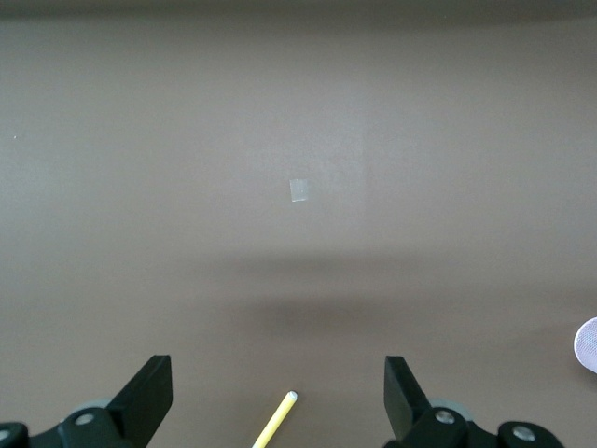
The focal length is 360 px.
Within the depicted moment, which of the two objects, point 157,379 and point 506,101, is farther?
point 506,101

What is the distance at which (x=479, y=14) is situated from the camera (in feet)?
1.570

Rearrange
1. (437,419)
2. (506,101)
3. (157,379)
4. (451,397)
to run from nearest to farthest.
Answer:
(437,419) → (157,379) → (506,101) → (451,397)

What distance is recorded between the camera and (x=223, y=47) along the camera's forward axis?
0.502 meters

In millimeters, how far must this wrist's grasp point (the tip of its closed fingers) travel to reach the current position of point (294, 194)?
363

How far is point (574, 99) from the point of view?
47.9cm

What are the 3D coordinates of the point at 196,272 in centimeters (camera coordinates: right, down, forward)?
(-15.3, 6.4, 52.6)

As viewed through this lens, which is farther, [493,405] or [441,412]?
[493,405]

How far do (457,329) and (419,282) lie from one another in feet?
0.287

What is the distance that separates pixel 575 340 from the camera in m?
0.493

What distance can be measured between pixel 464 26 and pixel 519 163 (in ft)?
0.653

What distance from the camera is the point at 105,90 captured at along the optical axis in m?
0.516

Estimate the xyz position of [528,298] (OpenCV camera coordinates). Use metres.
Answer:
(0.317, 0.098, 0.500)

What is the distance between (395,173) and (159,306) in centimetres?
39.2

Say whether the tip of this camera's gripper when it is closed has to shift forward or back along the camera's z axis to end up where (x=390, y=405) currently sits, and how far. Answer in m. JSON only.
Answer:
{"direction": "back", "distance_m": 0.027}

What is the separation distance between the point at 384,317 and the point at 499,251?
18.3 centimetres

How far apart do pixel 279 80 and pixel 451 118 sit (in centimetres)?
24.2

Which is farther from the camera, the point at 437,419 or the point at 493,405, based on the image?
the point at 493,405

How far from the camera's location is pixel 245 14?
0.497m

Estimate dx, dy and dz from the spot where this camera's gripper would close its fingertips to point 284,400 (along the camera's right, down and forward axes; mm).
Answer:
(-14, 188, 358)

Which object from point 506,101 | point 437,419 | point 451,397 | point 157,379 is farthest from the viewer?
point 451,397

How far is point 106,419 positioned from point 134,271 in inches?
18.43

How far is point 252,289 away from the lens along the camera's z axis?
20.60 inches

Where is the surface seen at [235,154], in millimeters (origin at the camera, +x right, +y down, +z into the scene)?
(-93, -104, 511)

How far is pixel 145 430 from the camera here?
0.416 ft

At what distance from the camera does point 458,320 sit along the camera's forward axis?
0.508 m

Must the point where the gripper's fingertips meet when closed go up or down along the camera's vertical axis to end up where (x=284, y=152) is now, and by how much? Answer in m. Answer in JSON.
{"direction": "up", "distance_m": 0.168}
